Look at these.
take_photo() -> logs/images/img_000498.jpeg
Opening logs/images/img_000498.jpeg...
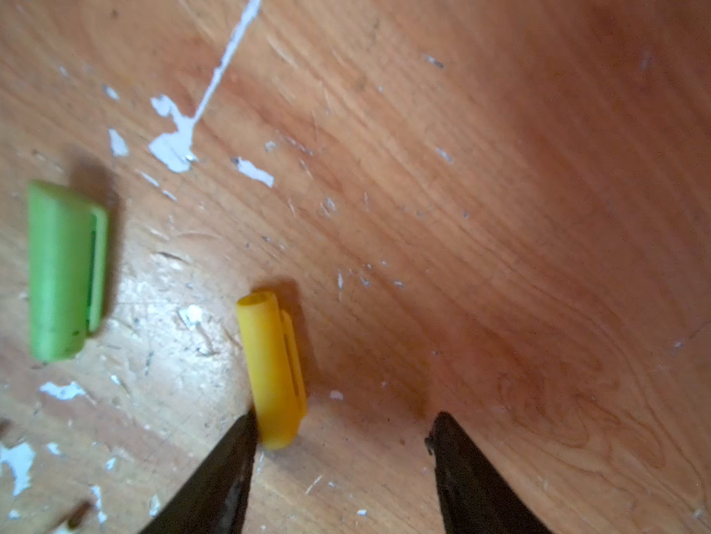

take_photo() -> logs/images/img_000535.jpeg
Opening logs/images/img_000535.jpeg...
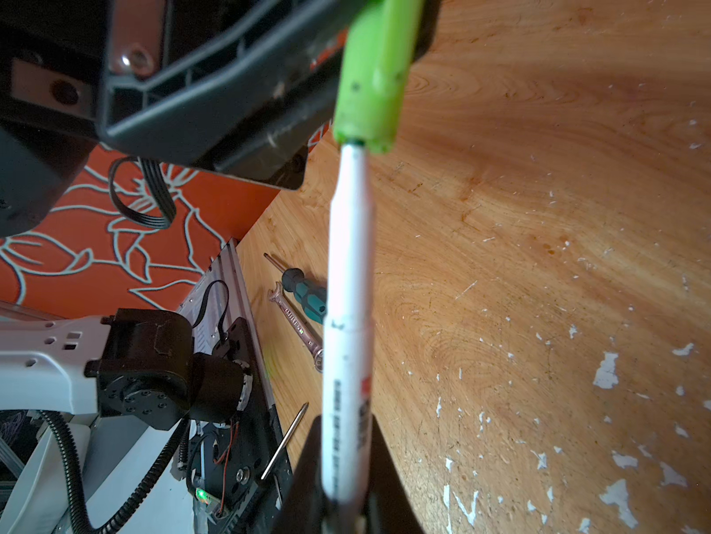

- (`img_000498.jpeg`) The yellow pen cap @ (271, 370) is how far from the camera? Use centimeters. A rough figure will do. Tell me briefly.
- It's about 8 centimetres away.
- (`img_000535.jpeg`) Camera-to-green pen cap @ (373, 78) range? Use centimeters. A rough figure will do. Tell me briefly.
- Maybe 4 centimetres.
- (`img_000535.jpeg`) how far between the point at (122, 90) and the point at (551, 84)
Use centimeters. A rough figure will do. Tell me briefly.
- 33 centimetres or so.
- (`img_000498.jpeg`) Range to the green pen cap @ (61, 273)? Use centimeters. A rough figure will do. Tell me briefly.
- Roughly 7 centimetres from the viewpoint.
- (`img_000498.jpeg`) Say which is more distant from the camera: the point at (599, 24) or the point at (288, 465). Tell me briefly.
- The point at (288, 465), I'd say.
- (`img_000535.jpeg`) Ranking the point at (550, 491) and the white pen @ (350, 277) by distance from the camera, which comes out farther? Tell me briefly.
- Looks like the point at (550, 491).
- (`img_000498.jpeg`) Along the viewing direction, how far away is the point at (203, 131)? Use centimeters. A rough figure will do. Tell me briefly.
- Roughly 7 centimetres from the viewpoint.
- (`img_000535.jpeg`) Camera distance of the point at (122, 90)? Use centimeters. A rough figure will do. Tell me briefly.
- The point at (122, 90) sits about 7 centimetres away.
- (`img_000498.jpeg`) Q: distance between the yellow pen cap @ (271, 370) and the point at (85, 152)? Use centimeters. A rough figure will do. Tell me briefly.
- Roughly 7 centimetres in a straight line.
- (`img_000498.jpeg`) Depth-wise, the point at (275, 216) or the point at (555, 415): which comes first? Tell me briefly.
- The point at (275, 216), it seems.
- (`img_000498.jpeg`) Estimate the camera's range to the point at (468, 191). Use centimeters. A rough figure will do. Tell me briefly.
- It's 9 centimetres away.
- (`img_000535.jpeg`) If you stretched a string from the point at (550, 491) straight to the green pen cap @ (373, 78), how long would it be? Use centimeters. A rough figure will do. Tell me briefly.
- approx 21 centimetres
